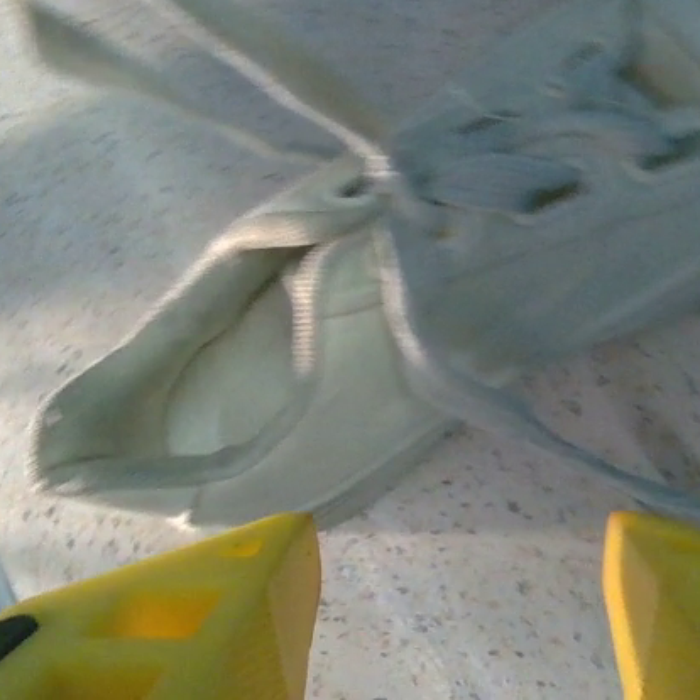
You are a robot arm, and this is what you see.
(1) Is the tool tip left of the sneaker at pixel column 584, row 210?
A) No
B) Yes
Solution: B) Yes
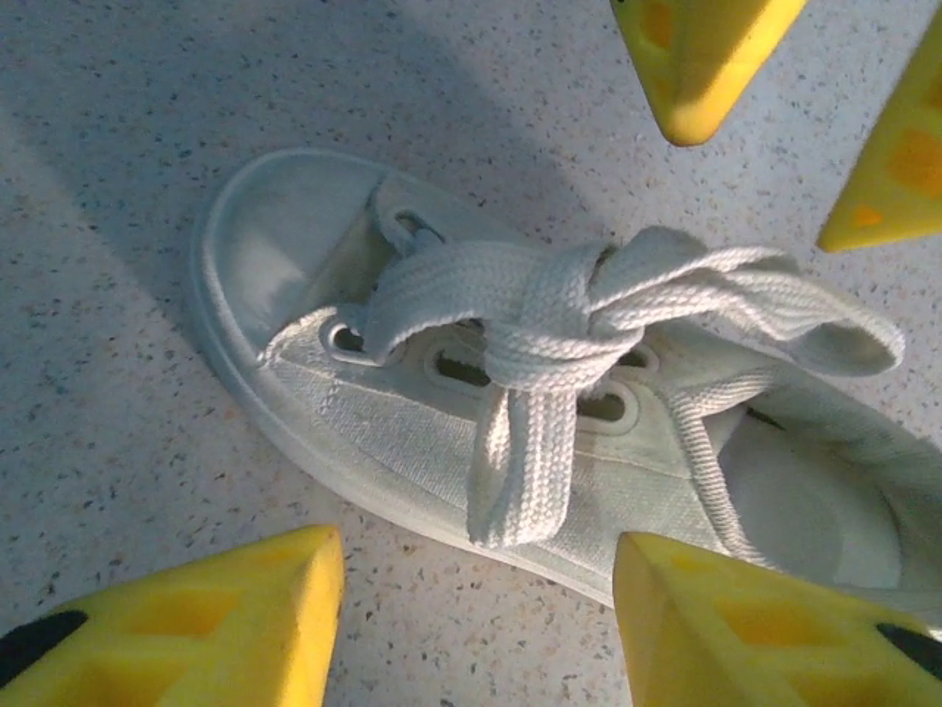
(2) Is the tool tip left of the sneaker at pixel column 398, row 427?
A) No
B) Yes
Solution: A) No
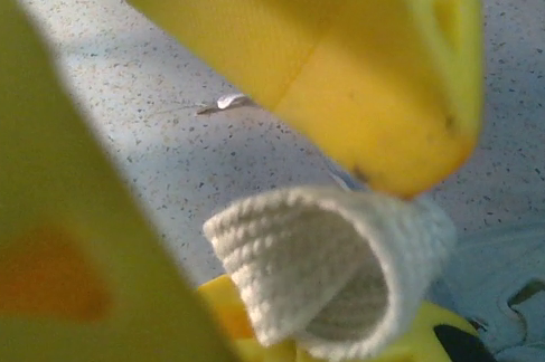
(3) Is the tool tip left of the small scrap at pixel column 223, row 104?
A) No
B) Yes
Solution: A) No
